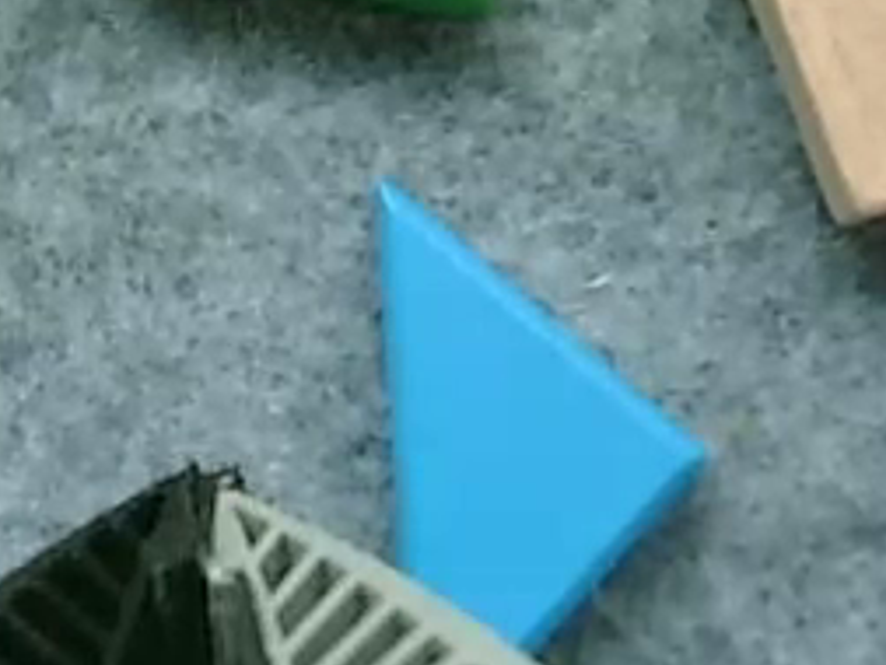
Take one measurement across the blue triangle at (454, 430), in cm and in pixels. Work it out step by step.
Real size: about 1.9 cm
Edges: (397, 498), (551, 316)
Size in the image = sqrt((551 - 397)^2 + (498 - 316)^2) = 238 px
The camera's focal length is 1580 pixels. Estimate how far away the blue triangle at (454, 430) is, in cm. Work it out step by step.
Depth = focal length * real size / size in the image = 1580 * 1.9 / 238 = 12.6 cm
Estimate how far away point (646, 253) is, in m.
0.135
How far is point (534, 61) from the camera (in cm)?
13.7
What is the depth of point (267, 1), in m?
0.142
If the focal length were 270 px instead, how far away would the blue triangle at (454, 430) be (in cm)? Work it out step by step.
Depth = focal length * real size / size in the image = 270 * 1.9 / 238 = 2.2 cm
